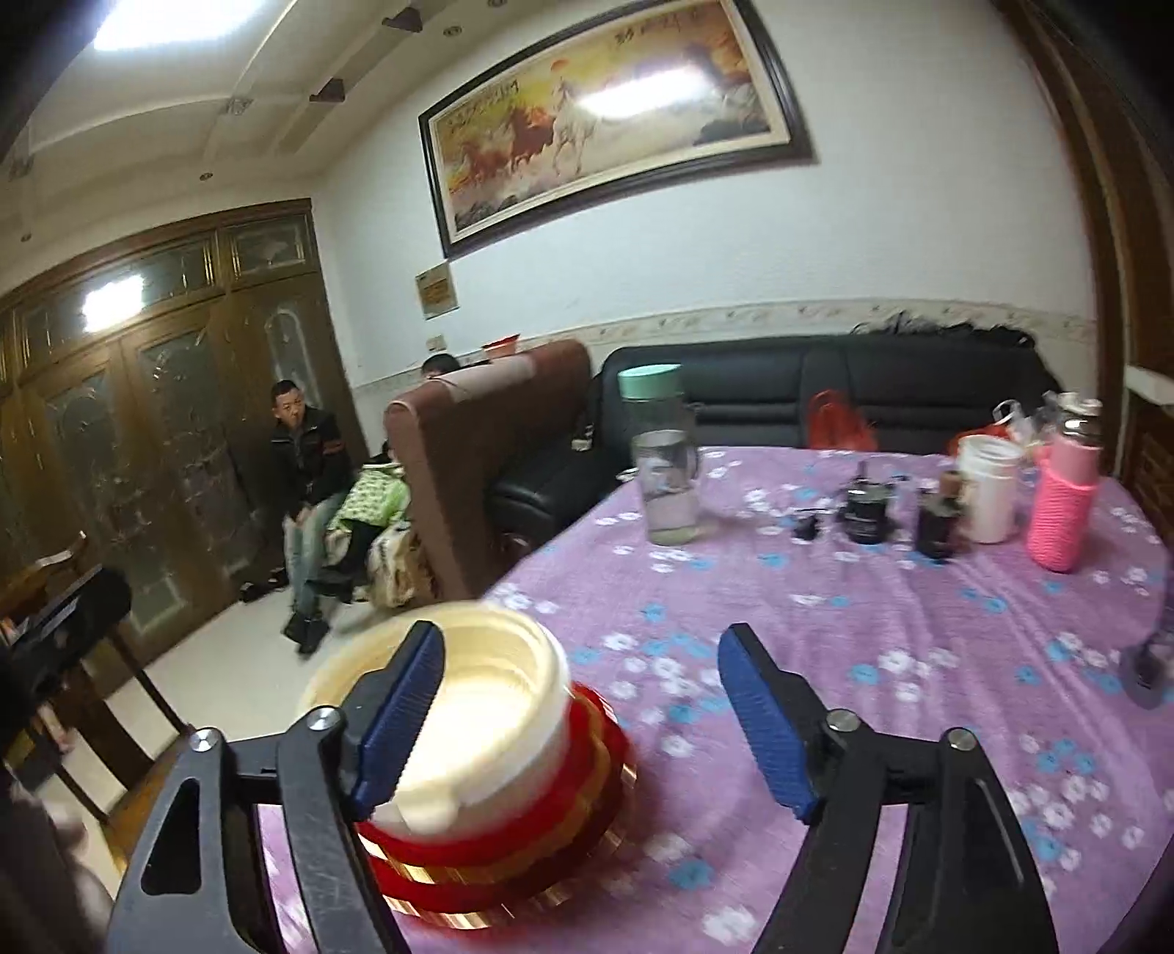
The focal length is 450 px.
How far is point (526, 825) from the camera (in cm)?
17.1
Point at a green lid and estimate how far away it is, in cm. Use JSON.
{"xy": [650, 382], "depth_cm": 47.0}
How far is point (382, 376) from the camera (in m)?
2.917
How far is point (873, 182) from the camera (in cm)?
106.0
